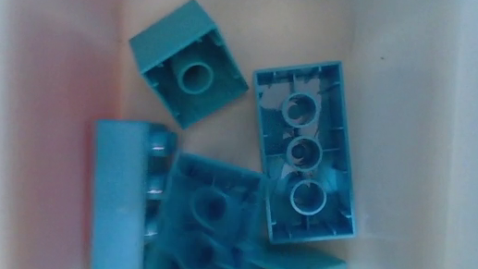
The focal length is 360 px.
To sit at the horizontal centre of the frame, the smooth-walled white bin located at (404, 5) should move left.
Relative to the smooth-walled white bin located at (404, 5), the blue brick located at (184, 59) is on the left in the image.
